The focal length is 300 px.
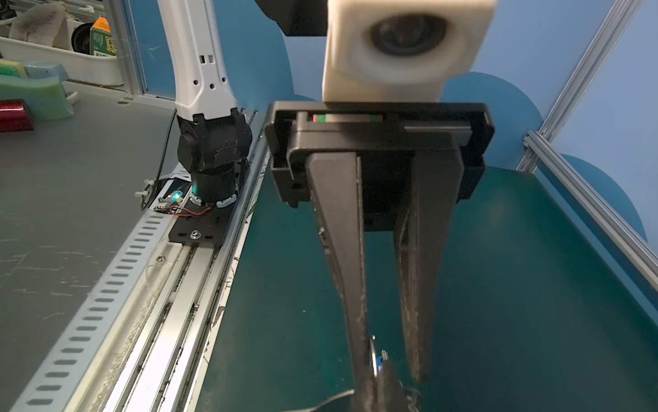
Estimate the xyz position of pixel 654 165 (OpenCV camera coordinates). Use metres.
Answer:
(0.624, -0.073, 0.499)

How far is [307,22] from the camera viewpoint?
191 millimetres

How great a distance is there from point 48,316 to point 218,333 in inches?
6.79

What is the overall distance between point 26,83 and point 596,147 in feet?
3.692

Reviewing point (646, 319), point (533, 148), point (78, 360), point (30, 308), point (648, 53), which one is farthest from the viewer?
point (533, 148)

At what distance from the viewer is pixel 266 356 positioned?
0.364m

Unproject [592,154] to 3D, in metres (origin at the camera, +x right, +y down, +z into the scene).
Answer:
(0.618, -0.113, 0.631)

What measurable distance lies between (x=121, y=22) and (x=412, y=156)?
757 mm

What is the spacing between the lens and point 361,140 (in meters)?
0.134

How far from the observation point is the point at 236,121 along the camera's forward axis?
44.3 cm

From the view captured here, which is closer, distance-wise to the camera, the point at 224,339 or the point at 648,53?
the point at 224,339

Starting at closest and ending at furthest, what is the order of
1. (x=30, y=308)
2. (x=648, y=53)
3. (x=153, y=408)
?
1. (x=153, y=408)
2. (x=30, y=308)
3. (x=648, y=53)

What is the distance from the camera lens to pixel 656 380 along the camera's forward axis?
38.5cm

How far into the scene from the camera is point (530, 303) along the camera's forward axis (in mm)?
462

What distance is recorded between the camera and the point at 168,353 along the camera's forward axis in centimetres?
35.8

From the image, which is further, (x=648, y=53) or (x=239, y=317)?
(x=648, y=53)

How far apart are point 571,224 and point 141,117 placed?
0.968m

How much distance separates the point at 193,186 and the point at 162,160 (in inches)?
5.28

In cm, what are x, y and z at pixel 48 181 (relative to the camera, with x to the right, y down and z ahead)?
(-41.2, -3.4, 51.5)

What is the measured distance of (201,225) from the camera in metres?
0.481

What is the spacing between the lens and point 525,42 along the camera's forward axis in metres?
0.649

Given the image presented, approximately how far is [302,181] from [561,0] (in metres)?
0.794

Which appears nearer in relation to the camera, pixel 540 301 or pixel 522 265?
pixel 540 301
